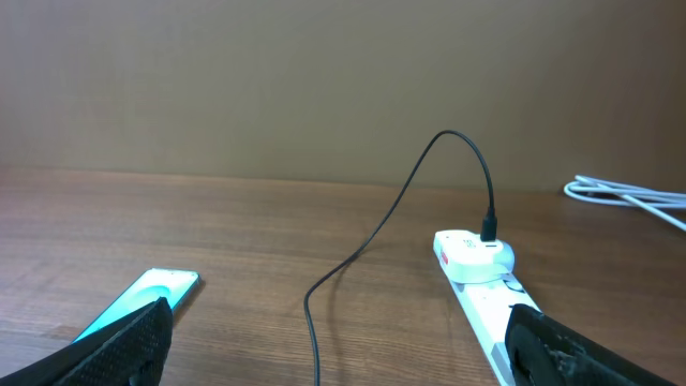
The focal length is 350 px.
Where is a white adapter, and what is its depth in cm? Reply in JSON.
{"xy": [477, 262], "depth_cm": 34.4}
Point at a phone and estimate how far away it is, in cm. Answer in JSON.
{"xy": [169, 283], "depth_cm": 37.6}
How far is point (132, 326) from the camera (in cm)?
7.7
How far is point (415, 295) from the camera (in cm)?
37.6
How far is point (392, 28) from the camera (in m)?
0.54
